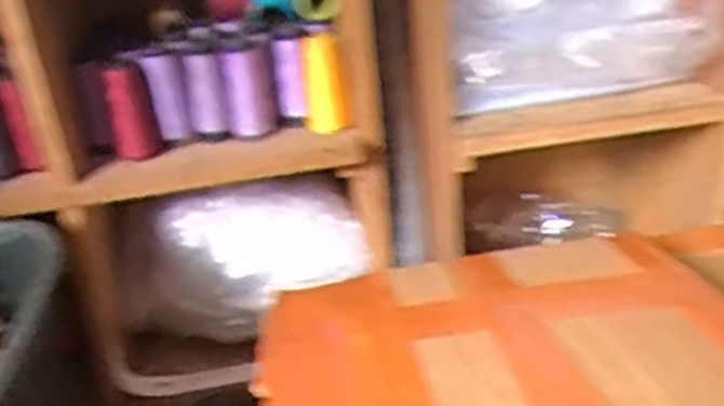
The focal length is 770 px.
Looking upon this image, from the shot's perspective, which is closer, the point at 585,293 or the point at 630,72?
the point at 585,293

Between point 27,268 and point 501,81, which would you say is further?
point 501,81

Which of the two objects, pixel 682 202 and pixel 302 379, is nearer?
pixel 302 379

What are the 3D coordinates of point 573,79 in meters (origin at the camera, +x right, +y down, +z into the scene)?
(0.241, -0.141, 0.872)

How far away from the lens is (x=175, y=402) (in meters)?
0.979

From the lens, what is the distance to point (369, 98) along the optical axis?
0.861 meters

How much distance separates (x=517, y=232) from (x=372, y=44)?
42.6 centimetres

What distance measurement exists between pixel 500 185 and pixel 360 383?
2.050 feet

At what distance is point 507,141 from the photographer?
0.860 meters

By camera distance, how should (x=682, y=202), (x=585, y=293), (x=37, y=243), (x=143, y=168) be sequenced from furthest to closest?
(x=682, y=202) > (x=143, y=168) > (x=37, y=243) > (x=585, y=293)

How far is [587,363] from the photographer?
0.530 meters

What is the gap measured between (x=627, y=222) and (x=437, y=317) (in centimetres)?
58.3

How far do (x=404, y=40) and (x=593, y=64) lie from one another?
21.7cm

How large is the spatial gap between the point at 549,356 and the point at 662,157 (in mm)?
587

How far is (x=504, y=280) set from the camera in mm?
723

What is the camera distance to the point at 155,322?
3.447 feet

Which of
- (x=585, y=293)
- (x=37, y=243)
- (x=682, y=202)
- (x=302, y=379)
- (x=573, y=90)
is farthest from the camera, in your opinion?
(x=682, y=202)

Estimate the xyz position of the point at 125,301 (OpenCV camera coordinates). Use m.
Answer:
(-0.317, 0.133, 1.027)

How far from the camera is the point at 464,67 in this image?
2.802ft

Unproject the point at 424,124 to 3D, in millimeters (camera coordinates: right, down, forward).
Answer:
(75, -94, 918)

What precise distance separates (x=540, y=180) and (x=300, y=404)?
694mm

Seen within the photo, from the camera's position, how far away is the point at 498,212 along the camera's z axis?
1.127 metres

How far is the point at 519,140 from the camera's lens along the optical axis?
865 mm
